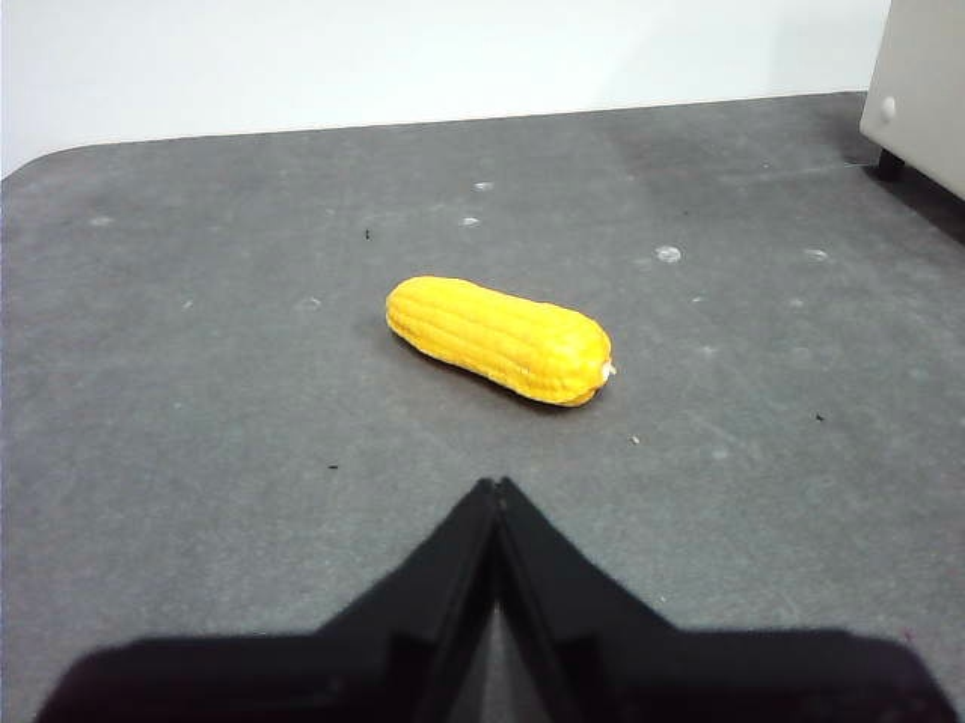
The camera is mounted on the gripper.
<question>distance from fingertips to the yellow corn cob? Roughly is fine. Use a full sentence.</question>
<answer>Right now, the yellow corn cob is 18 centimeters from the gripper tips.</answer>
